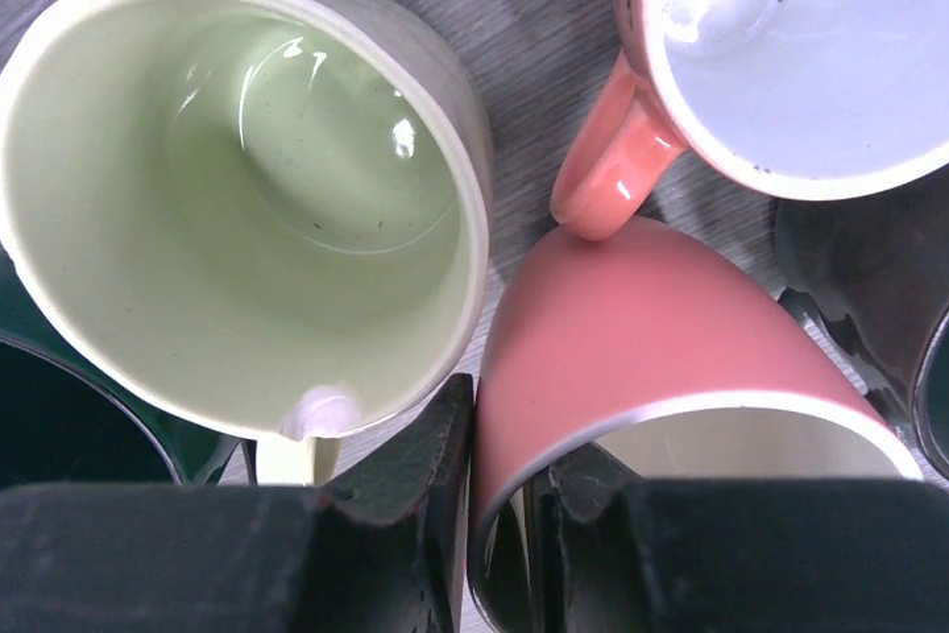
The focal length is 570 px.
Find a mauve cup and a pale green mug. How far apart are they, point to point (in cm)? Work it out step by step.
Mauve cup: at (643, 339), depth ≈ 9.6 cm
Pale green mug: at (236, 144), depth ≈ 17.0 cm
Gap in the image plane ≈ 11.8 cm
Depth gap = 17.0 - 9.6 = 7.4 cm
Straight-line distance = √(gap in the image plane² + depth gap²) = √(11.8² + 7.4²) = 13.9 cm
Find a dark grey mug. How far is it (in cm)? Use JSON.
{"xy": [927, 267], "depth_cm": 11.5}
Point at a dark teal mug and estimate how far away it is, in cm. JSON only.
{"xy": [54, 425], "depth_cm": 18.4}
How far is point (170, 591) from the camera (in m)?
0.031
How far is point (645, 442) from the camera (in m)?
0.160
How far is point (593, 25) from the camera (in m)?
0.162
